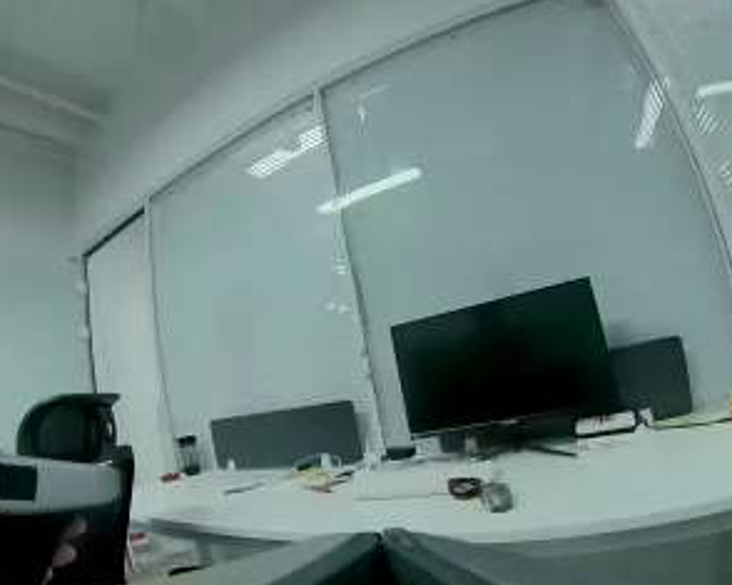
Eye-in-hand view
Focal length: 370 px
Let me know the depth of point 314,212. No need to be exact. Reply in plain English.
The range from the camera to point 314,212 is 160cm.
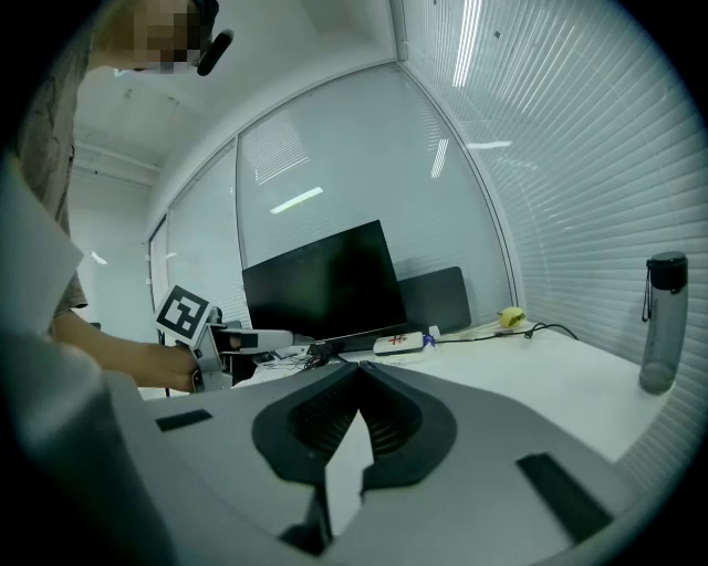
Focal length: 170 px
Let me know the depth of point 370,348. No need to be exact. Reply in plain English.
The range from the camera to point 370,348 is 64cm.
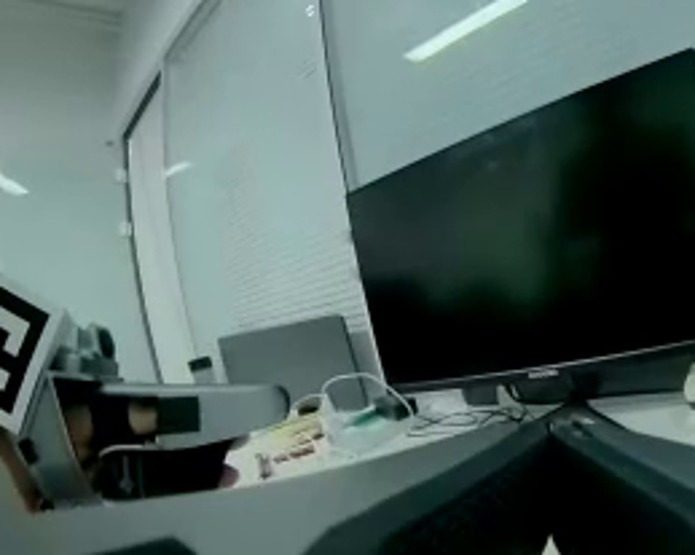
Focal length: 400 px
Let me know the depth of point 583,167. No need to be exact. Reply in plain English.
The range from the camera to point 583,167 is 43cm.
